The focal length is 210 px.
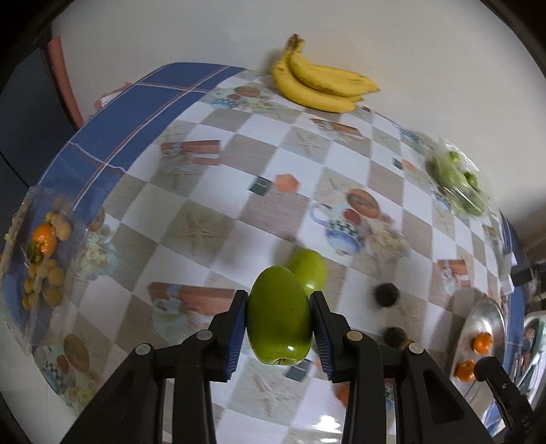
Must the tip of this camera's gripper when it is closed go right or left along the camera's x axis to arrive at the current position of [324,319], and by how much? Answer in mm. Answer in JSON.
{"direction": "right", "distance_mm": 23}

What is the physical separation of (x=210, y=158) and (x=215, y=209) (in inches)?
3.10

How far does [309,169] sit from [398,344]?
239mm

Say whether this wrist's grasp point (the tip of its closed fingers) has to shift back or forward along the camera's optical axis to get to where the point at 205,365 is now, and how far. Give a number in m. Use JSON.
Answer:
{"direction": "back", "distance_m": 0.066}

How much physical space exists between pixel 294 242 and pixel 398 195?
188mm

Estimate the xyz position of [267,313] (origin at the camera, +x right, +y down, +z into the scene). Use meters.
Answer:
(-0.004, 0.036, 0.099)

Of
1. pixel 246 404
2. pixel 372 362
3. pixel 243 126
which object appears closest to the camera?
pixel 372 362

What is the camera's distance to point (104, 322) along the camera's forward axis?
0.517ft

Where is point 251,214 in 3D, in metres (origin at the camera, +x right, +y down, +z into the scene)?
(-0.028, -0.028, 0.229)

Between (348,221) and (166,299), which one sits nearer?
(166,299)

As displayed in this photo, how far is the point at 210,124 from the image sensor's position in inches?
10.88

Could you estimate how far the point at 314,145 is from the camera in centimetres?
28.5

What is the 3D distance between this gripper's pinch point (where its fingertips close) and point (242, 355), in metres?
0.09

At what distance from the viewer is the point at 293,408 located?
0.518 ft

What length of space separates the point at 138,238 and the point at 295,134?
10.13 inches

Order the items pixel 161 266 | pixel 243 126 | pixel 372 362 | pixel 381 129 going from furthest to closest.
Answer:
1. pixel 381 129
2. pixel 243 126
3. pixel 161 266
4. pixel 372 362

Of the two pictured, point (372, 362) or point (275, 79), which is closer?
point (372, 362)

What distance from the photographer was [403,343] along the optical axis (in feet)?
0.60

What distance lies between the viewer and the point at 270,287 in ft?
0.35

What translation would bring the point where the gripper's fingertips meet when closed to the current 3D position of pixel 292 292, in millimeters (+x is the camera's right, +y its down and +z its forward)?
(8, -8, -24)

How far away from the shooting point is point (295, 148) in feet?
0.91

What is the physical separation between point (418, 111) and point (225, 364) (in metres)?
0.54

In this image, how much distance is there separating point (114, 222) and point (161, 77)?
1.358ft

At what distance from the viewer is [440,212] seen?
0.930 ft

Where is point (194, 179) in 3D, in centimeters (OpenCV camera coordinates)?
(-10.1, -7.5, 23.7)

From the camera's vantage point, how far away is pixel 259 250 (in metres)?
0.22
